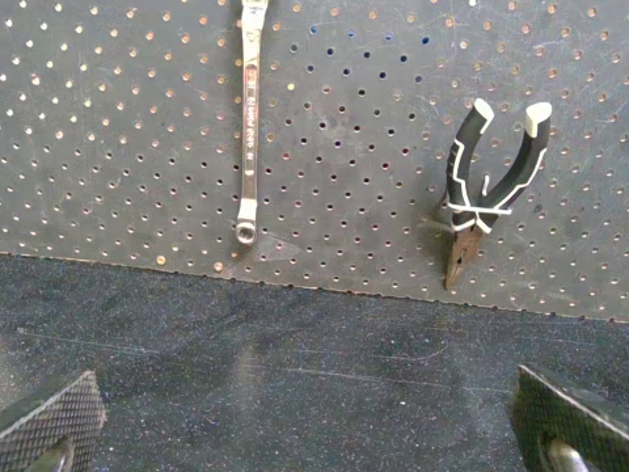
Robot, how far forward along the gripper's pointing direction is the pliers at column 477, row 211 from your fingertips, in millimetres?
That'd be 216 mm.
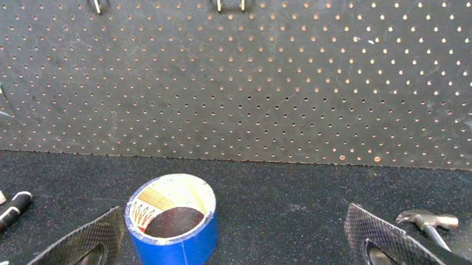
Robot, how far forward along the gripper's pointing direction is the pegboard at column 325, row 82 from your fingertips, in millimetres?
That'd be 236 mm.
